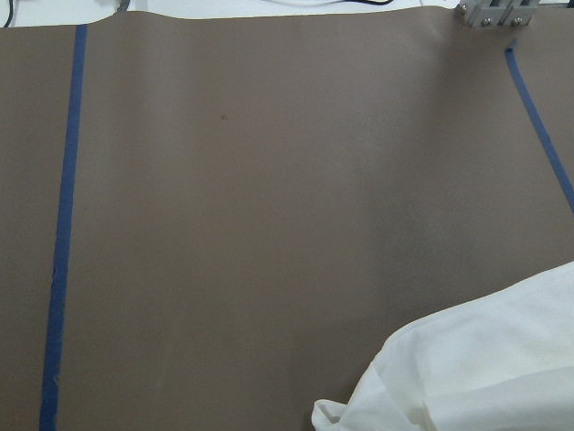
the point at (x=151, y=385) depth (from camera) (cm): 26.5
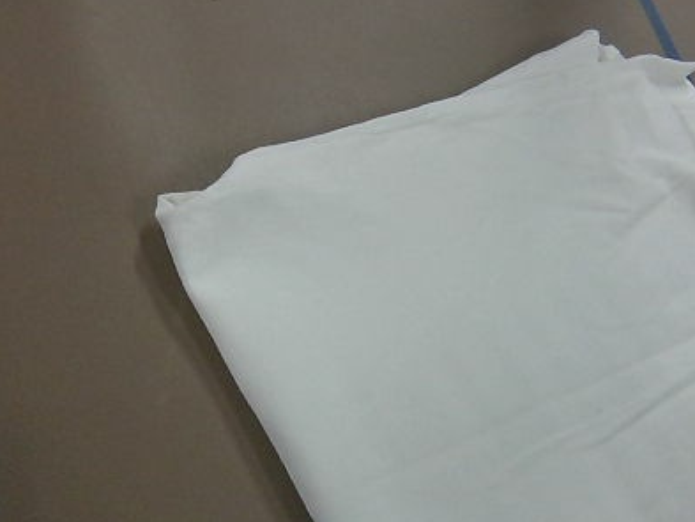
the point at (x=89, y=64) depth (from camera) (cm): 37.0
